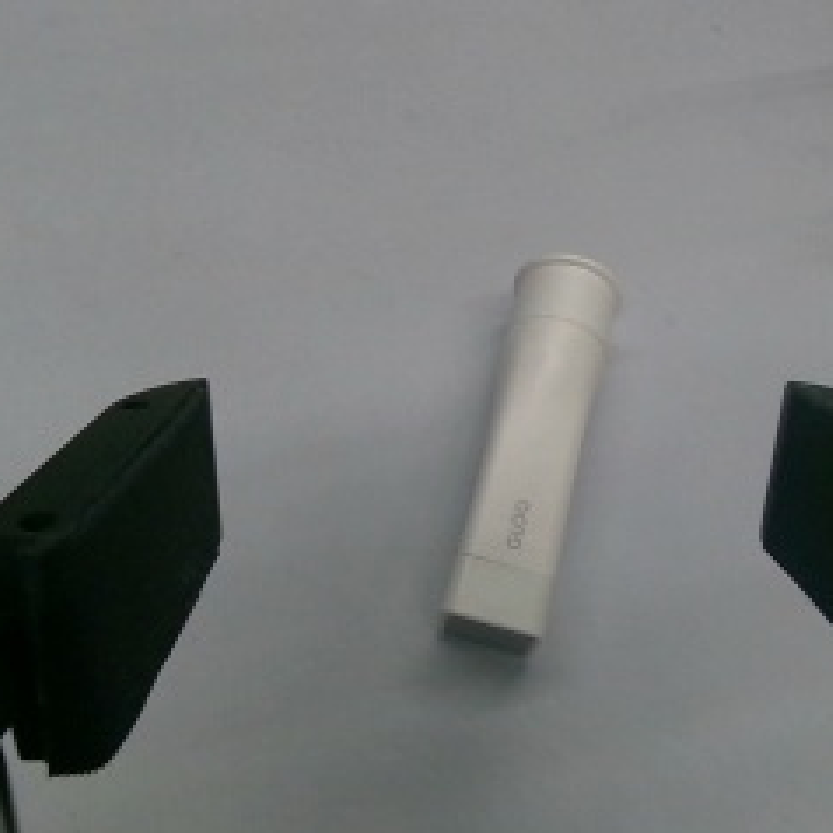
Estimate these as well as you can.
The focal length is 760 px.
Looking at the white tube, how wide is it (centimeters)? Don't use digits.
Two centimetres.
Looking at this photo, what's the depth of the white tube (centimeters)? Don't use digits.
Sixteen centimetres.
